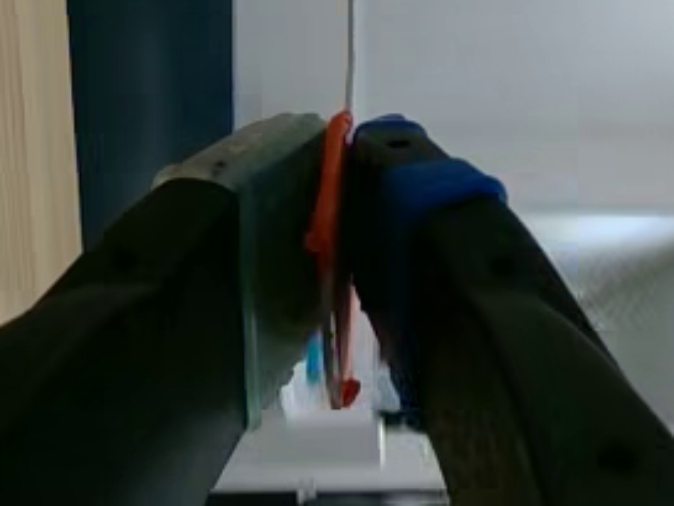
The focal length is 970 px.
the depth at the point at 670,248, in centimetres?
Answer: 276.2
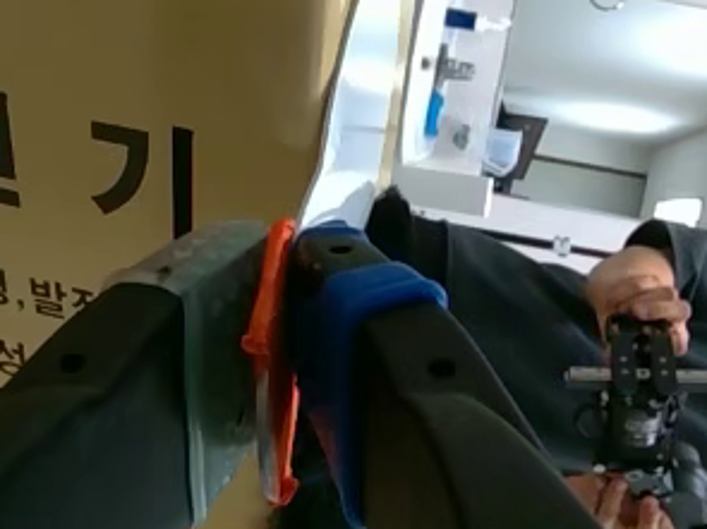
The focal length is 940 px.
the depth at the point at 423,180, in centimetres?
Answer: 235.7
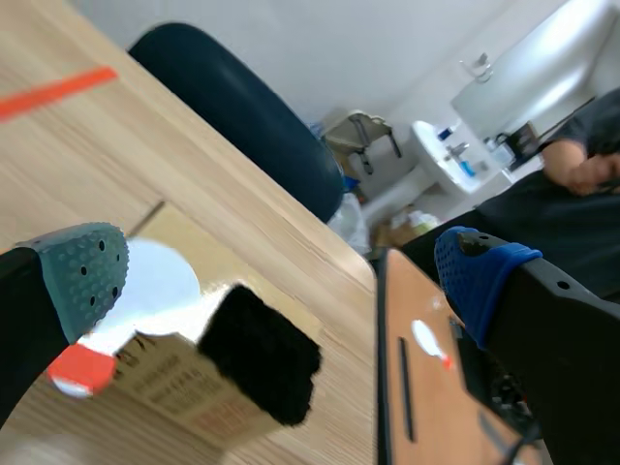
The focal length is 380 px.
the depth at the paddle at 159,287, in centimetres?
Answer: 24.7
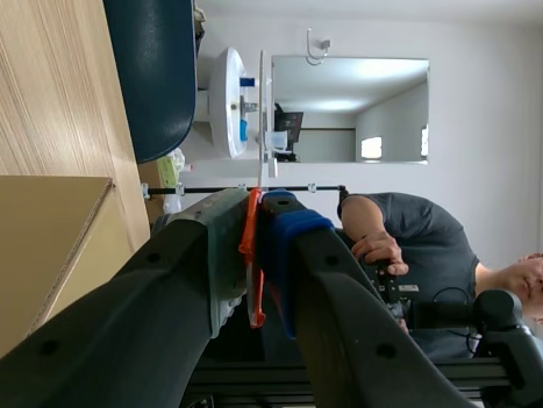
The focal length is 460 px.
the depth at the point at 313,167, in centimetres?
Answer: 266.5
